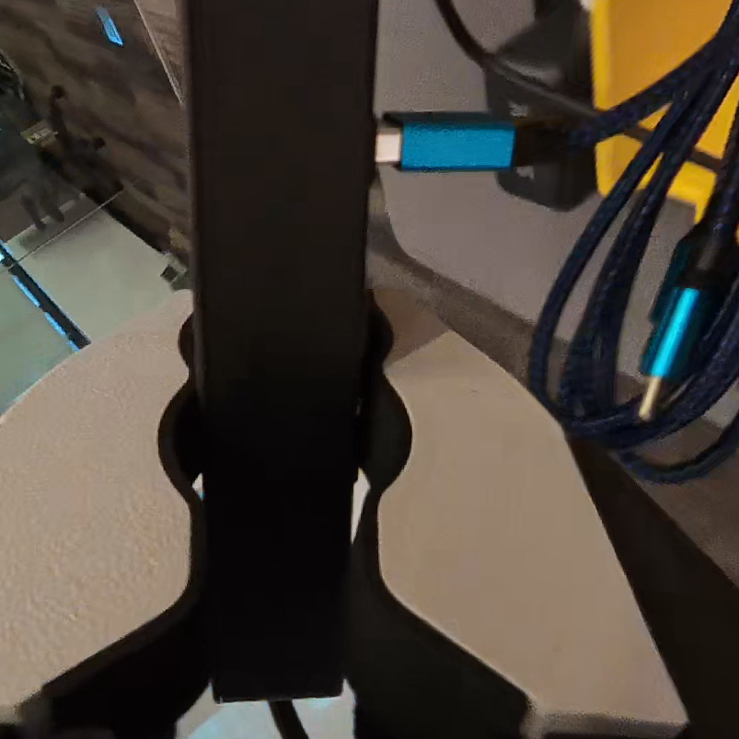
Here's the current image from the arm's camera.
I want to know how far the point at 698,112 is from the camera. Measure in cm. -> 12.5 cm
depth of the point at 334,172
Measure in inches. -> 3.4 in
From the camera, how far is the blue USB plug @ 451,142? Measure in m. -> 0.104 m
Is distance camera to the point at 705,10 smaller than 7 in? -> nope
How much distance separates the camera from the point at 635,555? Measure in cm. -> 8.2 cm
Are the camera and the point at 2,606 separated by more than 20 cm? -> nope
